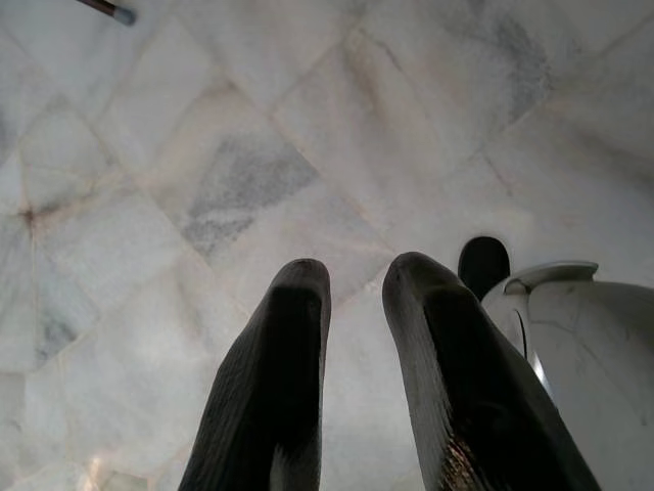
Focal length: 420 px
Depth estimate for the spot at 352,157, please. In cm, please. 66.5 cm
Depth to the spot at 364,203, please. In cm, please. 66.2 cm
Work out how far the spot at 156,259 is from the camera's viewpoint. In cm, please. 75.8 cm
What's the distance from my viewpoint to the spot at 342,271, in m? 0.671 m
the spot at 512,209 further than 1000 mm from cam no
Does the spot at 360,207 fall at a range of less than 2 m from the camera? yes
